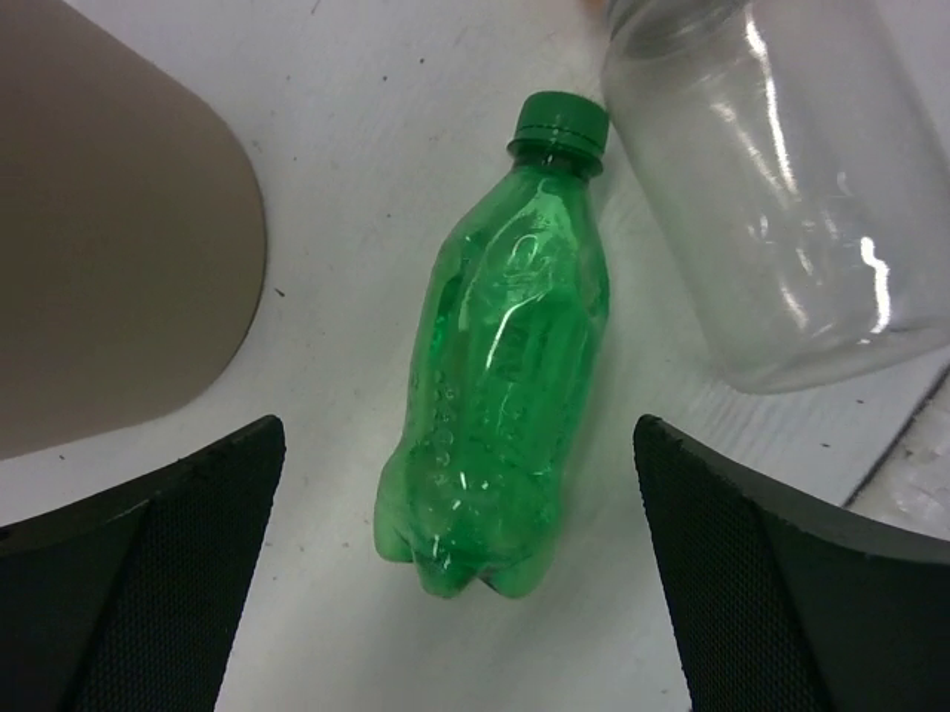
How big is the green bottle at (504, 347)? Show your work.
Physical size ≈ 15.8 cm
Endpoints: (449, 596), (561, 94)
Size in the image = √((561 - 449)² + (596 - 94)²) = 514 px
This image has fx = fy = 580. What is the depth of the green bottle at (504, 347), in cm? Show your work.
Depth = focal length · physical size / size in the image = 580 · 15.8 / 514 = 17.8 cm
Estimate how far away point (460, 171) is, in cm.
22.5
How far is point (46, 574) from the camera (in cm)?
7.8
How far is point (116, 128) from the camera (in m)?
0.164
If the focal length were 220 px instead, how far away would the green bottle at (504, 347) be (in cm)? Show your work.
Depth = focal length · physical size / size in the image = 220 · 15.8 / 514 = 6.8 cm
